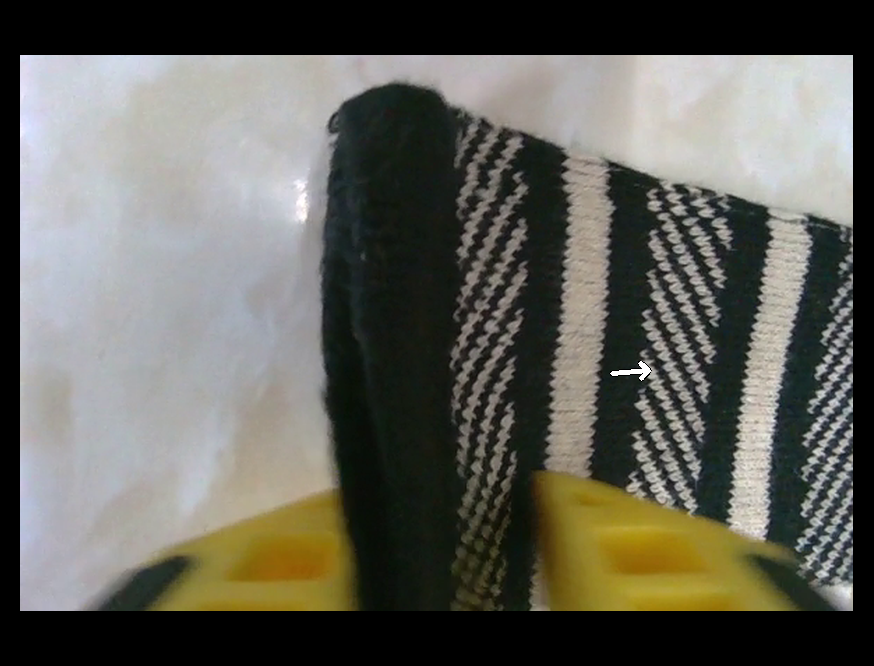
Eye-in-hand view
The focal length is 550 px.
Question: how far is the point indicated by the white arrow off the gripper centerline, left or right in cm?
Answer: right: 3.5

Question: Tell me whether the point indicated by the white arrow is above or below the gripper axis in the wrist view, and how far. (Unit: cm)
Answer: up: 1.2

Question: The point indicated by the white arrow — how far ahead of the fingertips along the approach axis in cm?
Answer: 2.0

